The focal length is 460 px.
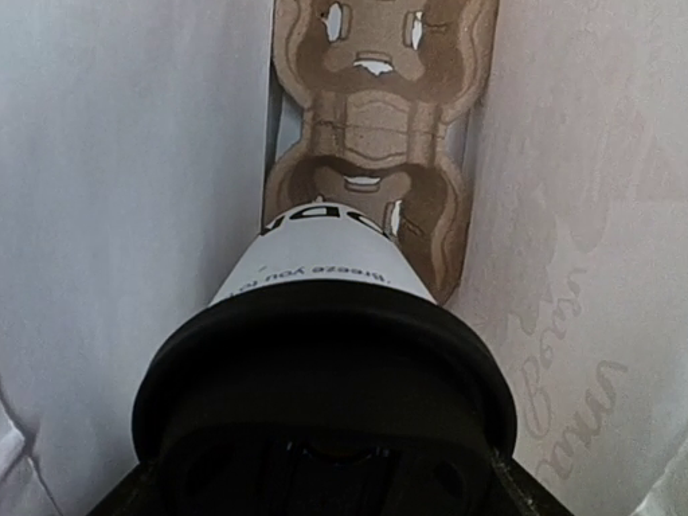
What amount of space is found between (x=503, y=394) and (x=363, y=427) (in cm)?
3.9

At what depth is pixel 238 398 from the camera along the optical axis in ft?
0.249

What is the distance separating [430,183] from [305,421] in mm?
186

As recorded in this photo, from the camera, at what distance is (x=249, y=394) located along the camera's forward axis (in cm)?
7.6

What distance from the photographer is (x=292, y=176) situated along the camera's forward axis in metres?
0.227

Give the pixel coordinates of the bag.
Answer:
[82,188]

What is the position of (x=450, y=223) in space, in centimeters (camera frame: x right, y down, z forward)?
(5.8, -1.8, 24.2)

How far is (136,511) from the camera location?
0.070 metres

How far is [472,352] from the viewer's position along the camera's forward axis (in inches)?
3.51

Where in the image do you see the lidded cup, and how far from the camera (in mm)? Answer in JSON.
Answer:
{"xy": [331, 363], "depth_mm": 82}

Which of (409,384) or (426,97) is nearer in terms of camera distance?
(409,384)

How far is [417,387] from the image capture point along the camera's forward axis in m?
0.082

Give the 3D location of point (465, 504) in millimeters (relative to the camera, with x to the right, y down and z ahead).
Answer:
(26, 51, 83)

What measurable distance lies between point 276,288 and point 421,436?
1.56 inches

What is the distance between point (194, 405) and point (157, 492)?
23 millimetres

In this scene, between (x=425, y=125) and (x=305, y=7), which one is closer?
(x=305, y=7)

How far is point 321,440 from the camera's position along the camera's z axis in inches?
2.80

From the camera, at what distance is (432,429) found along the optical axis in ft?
0.246

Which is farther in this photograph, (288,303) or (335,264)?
(335,264)

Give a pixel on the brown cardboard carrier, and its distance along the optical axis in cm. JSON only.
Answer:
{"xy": [380, 121], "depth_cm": 22.1}
